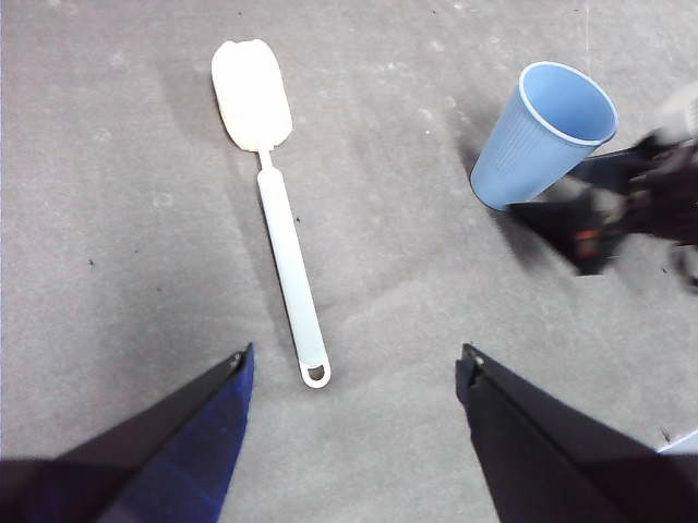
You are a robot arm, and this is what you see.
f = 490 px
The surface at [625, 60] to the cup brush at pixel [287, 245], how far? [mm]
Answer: Around 542mm.
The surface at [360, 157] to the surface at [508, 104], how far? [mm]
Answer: Around 130mm.
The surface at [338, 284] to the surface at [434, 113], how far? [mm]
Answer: Around 224mm.
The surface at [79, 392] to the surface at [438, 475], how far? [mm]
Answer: Around 226mm.
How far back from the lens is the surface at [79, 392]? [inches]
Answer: 11.4in from the camera.
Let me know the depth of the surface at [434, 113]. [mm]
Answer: 493mm, roughly.
